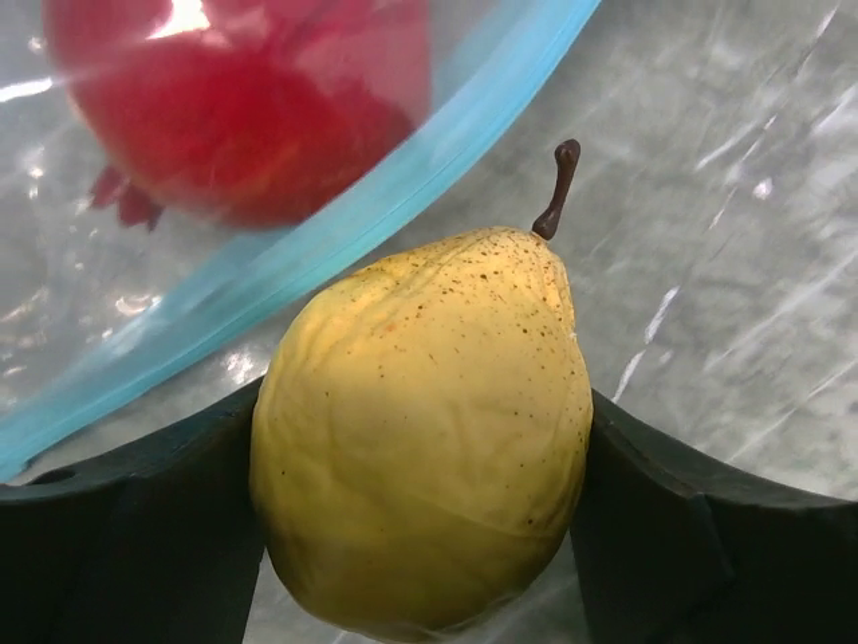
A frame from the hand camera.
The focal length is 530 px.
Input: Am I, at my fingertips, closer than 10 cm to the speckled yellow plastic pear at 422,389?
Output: yes
